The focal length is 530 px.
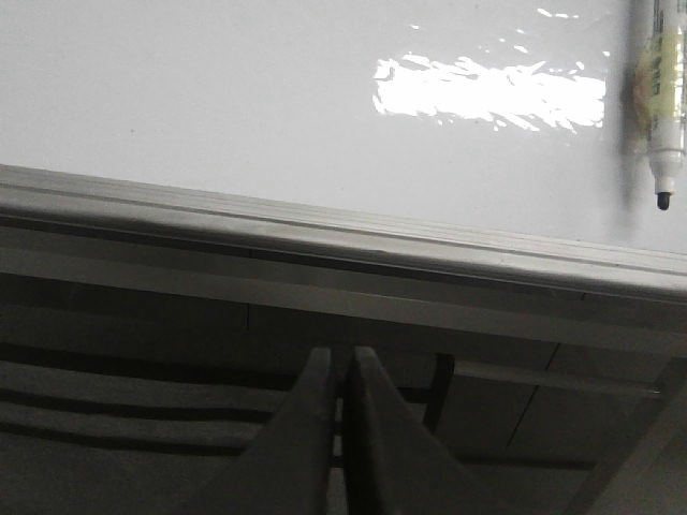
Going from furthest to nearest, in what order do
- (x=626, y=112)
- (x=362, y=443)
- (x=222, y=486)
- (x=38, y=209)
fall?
(x=626, y=112), (x=38, y=209), (x=362, y=443), (x=222, y=486)

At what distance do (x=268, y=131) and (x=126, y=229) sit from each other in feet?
0.258

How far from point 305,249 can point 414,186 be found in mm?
60

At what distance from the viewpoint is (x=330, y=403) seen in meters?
0.096

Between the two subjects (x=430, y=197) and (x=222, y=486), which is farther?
(x=430, y=197)

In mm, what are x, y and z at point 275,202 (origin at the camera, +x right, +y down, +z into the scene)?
(-32, -16, 245)

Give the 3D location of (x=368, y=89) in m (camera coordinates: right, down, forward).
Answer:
(0.012, -0.071, 0.256)

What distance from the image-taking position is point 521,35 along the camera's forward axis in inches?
10.32

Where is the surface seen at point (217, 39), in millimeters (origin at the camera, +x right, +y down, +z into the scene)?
(-61, -95, 258)

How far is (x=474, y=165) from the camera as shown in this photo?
0.827 feet

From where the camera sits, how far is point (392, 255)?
23.8 cm

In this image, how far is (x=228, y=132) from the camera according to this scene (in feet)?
0.824

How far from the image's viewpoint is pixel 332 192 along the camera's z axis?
248 millimetres

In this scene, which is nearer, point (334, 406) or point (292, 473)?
point (292, 473)

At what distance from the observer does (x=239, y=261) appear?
25.0 cm

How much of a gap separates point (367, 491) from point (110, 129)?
0.728 ft

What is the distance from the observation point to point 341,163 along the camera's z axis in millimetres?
250

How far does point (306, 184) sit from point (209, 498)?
191 mm

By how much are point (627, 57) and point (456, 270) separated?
13.7 cm

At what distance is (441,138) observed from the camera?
9.99 inches

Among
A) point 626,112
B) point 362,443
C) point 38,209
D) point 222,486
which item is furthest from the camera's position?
point 626,112

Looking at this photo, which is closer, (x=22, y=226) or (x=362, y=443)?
(x=362, y=443)

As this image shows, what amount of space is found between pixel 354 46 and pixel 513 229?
0.116 metres
